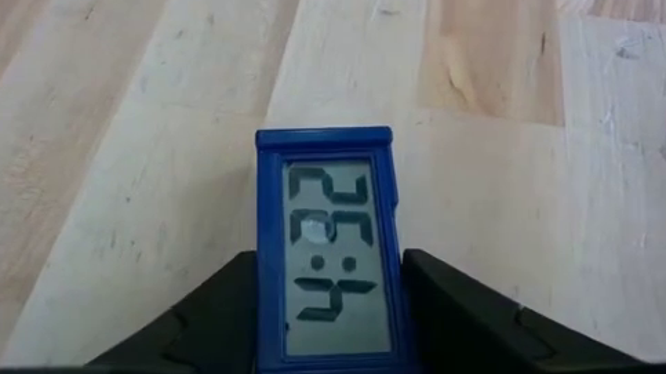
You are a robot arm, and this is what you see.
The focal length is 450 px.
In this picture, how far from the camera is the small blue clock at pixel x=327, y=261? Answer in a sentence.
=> It's 9.6 cm away.
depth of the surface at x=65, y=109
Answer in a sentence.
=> The depth is 13.2 cm.
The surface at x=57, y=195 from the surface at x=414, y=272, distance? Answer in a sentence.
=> They're about 9.8 cm apart.
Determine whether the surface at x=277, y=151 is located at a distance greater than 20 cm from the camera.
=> No.
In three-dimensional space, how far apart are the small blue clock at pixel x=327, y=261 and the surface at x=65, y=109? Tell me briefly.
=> Somewhere around 9.7 cm.
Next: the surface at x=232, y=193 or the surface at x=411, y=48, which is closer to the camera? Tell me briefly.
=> The surface at x=232, y=193, I think.
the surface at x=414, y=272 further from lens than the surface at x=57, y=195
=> No.
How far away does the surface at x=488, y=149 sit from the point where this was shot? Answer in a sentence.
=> It's roughly 12.9 cm from the lens.
